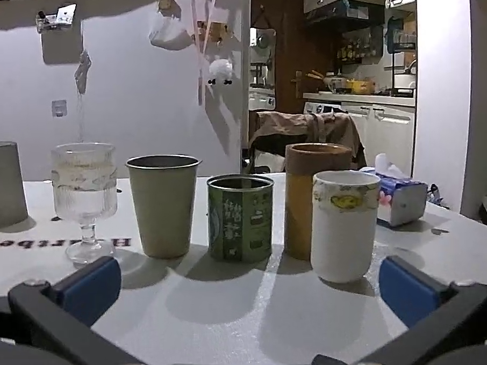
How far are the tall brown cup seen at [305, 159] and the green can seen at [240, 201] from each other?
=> Around 77 millimeters.
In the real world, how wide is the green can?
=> 66 millimeters, roughly.
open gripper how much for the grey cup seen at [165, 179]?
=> Maybe 63 millimeters.
